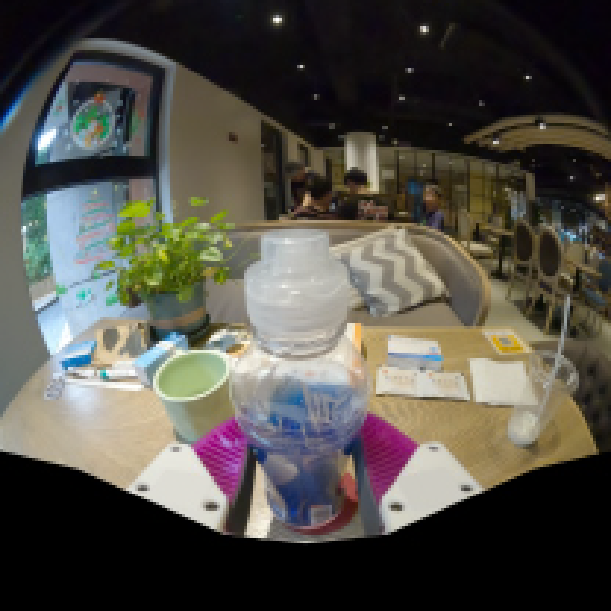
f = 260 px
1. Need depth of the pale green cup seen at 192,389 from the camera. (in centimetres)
Maybe 32.2 cm.
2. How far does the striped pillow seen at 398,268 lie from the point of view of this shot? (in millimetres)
1106 mm or so.
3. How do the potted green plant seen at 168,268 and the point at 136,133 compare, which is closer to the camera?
the potted green plant seen at 168,268
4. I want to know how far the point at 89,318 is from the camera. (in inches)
I'd estimate 41.9 in.
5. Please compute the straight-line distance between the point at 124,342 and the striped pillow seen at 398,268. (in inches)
~42.2 in
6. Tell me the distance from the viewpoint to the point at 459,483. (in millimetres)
About 61 mm from the camera.
